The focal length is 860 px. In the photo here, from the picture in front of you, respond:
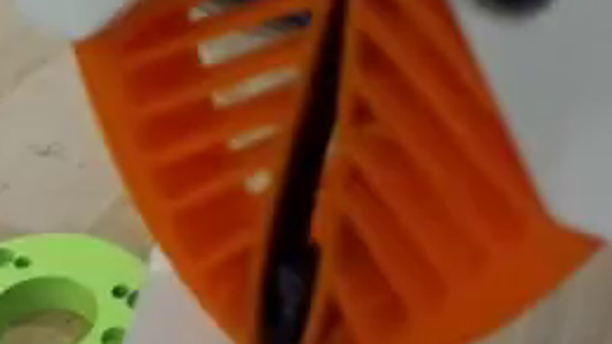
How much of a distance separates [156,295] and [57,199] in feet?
0.80

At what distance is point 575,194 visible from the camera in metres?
0.11

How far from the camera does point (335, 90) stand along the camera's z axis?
0.14 meters

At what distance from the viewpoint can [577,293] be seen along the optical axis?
0.38 meters

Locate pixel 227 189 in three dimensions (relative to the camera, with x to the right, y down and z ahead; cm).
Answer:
(-1.3, 0.3, 14.7)

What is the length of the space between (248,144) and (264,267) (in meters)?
0.02

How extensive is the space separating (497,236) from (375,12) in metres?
0.04

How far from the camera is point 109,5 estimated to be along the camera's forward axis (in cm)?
13.0

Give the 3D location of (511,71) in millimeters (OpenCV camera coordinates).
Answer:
(26, -13, 107)

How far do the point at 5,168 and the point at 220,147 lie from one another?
0.29 m

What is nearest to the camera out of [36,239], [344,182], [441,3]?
[441,3]

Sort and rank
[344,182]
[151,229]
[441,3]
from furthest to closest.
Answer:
[151,229]
[344,182]
[441,3]

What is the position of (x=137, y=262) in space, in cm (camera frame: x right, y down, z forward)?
(-6.5, 3.5, 34.4)

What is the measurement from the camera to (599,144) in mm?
106

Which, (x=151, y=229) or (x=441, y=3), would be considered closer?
(x=441, y=3)

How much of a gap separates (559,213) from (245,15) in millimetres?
53

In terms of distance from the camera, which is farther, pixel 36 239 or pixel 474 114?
pixel 36 239

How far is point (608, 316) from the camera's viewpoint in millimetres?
373

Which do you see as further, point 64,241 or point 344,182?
point 64,241

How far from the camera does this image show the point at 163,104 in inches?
5.55

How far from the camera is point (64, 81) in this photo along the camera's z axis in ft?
1.53

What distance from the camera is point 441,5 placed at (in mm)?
113
